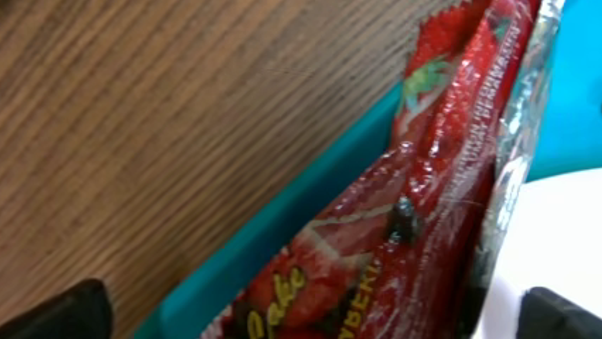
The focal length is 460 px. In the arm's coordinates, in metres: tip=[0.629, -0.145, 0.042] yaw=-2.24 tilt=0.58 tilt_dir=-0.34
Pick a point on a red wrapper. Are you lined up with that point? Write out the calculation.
Red wrapper: at (335, 326)
Going straight down, the gripper lands at: (312, 305)
Gap right in the image: about 0.008 m
Gap up in the image: about 0.000 m
Image right, in the arm's axes = (cos(yaw), sin(yaw)) = (cos(-2.24), sin(-2.24)) = (-0.620, -0.784)
Image up, in the arm's axes = (-sin(yaw), cos(yaw)) = (0.784, -0.620)
Move = gap right * image right + gap up * image up = 0.008 * (-0.620, -0.784) + 0.000 * (0.784, -0.620) = (-0.005, -0.006) m
New position = tip + move = (0.629, -0.145) + (-0.005, -0.006) = (0.624, -0.151) m
Length of the move = sqrt((-0.005)^2 + (-0.006)^2) = 0.008 m
Lined up (within 0.02 m)? 0.008 < 0.02, so yes
